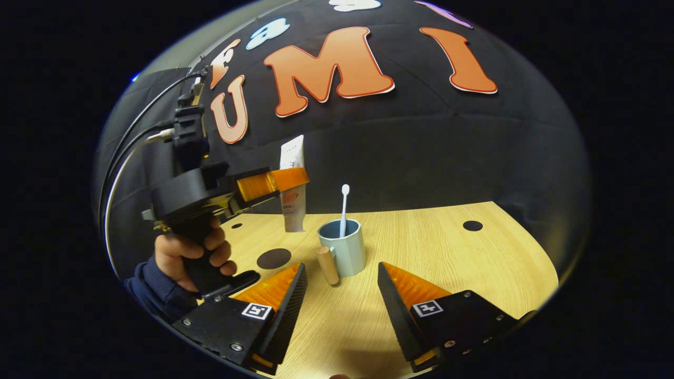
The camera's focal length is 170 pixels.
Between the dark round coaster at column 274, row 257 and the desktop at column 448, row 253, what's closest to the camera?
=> desktop
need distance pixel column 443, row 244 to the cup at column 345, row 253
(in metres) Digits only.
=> 0.192
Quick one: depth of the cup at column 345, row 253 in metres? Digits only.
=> 0.235
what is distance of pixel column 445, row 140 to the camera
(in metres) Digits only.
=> 0.332
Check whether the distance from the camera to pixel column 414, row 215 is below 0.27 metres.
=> No.
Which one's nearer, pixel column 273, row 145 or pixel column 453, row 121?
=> pixel column 453, row 121
